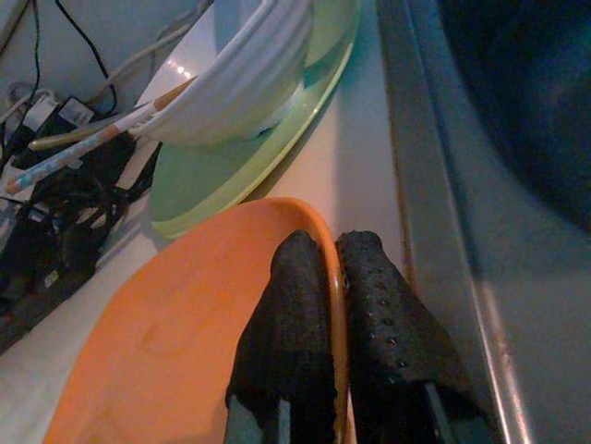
what depth is the spot at pixel (182, 330) at
Roughly 19.2 cm.
Range to the spot at pixel (245, 241)?
Roughly 16.8 cm.
how far away is the spot at pixel (83, 111) from the camera in this shot
Roughly 50.8 cm.
Tell me the distance from the viewpoint to the spot at pixel (386, 332).
Roughly 6.3 cm.
What is the depth value of the spot at pixel (118, 426)?
Roughly 18.9 cm.
I'm trying to figure out if the spot at pixel (355, 386) or the spot at pixel (222, 273) is closer to the camera. Which?
The spot at pixel (355, 386).
I want to know how far the spot at pixel (182, 330) is from the spot at pixel (245, 241).
Roughly 6.3 cm.
